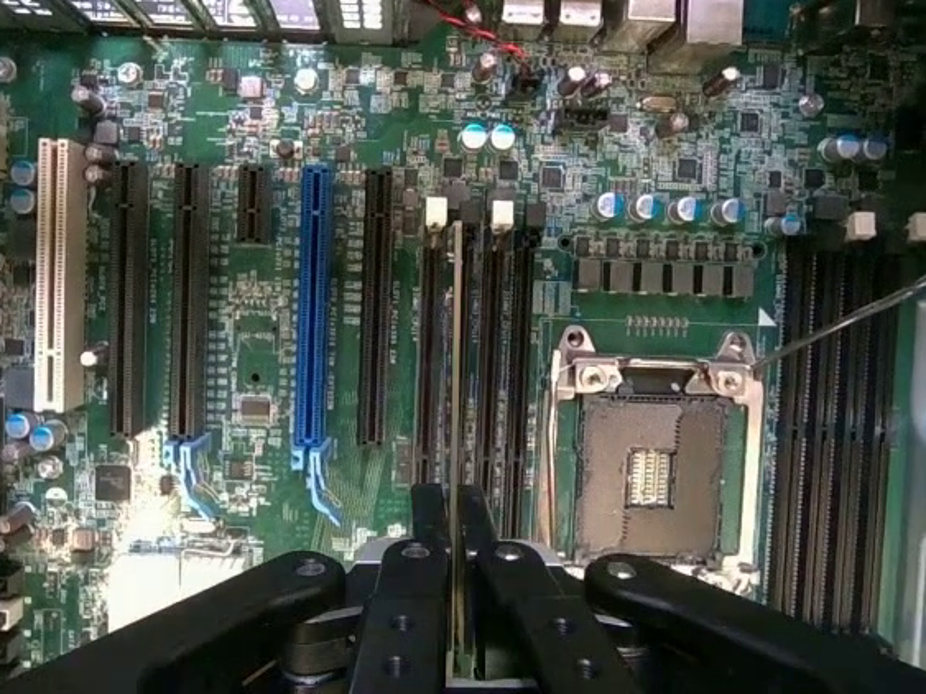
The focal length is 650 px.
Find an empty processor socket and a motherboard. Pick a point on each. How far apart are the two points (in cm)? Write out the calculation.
Empty processor socket: at (655, 462), depth ≈ 21.9 cm
Motherboard: at (268, 397), depth ≈ 21.8 cm
Gap across the image ≈ 13.3 cm
Depth gap = 21.9 - 21.8 = 0.1 cm
Total distance = √(gap across the image² + depth gap²) = √(13.3² + 0.1²) = 13.3 cm
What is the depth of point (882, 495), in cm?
21.9
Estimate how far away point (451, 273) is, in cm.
21.4
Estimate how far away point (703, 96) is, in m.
0.217
